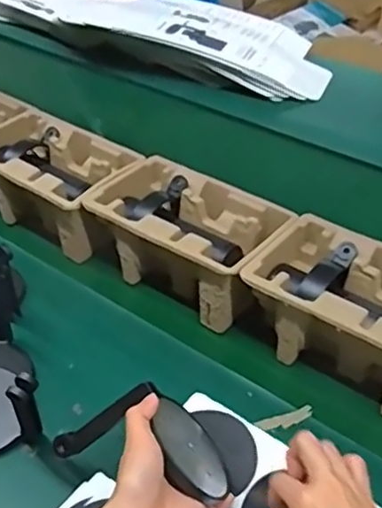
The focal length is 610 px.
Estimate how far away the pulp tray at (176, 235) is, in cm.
76.7
